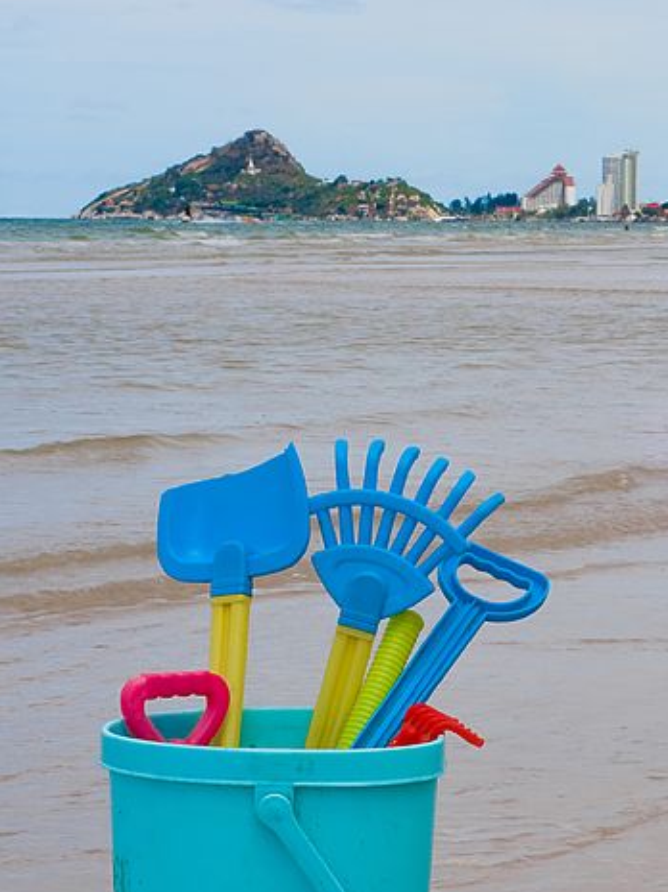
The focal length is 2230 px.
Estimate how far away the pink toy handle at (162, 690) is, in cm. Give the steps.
Edge pixels: (119, 708), (229, 708)
Actual span ≈ 15.5 cm
Apparent span = 229 - 119 = 110 px
Distance from the camera = focal length * actual span / apparent span = 2230 * 15.5 / 110 = 314.2 cm
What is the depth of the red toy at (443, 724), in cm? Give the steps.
Edge pixels: (390, 741), (486, 742)
Actual span ≈ 13.9 cm
Apparent span = sqrt((486 - 390)^2 + (742 - 741)^2) = 96 px
Distance from the camera = focal length * actual span / apparent span = 2230 * 13.9 / 96 = 322.9 cm
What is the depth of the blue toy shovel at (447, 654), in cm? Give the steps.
Edge pixels: (350, 747), (541, 573)
Actual span ≈ 36.5 cm
Apparent span = sqrt((541 - 350)^2 + (747 - 573)^2) = 258 px
Distance from the camera = focal length * actual span / apparent span = 2230 * 36.5 / 258 = 315.5 cm
